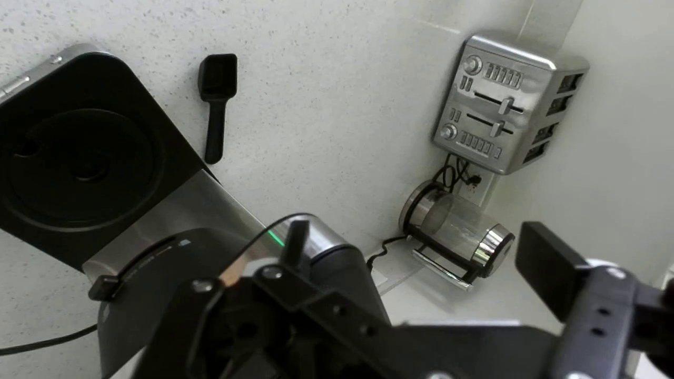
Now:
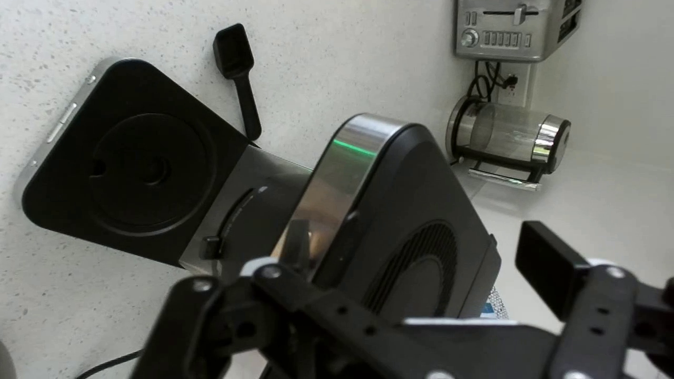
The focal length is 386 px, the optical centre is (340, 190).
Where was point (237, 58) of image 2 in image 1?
[220, 83]
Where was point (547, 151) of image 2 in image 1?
[487, 257]
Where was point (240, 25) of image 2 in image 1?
[233, 55]
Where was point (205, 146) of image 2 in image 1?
[156, 157]
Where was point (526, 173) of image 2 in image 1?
[463, 271]
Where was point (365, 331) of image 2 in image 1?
on the gripper
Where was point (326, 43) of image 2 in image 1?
[314, 96]
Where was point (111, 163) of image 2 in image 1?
[44, 147]
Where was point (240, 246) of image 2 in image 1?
[135, 297]
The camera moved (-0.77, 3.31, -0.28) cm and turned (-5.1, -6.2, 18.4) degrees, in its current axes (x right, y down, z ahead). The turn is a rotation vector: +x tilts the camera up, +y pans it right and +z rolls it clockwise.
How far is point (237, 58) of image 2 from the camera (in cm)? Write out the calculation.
In image 1: (220, 83)
Lens distortion: small
Without the rotation = (220, 83) rotated by (5.1, 6.2, -18.4) degrees = (229, 87)
Disparity in y = 87 - 58 = 29 px
Pixels from centre = 87 - 190 = -103 px
Depth = (focal length * move down - pixels from centre * move ahead) / disparity = (386 * 3.31 - (-103) * (-0.28)) / 29 = (1277.66 - 28.84) / 29 = 1248.82 / 29 = 43.1 cm
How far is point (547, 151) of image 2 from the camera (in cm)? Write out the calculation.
In image 1: (487, 257)
Lens distortion: small
Without the rotation = (487, 257) rotated by (5.1, 6.2, -18.4) degrees = (544, 166)
Disparity in y = 166 - 151 = 15 px
Pixels from centre = 166 - 190 = -24 px
Depth = (focal length * move down - pixels from centre * move ahead) / disparity = (386 * 3.31 - (-24) * (-0.28)) / 15 = (1277.66 - 6.72) / 15 = 1270.94 / 15 = 84.7 cm
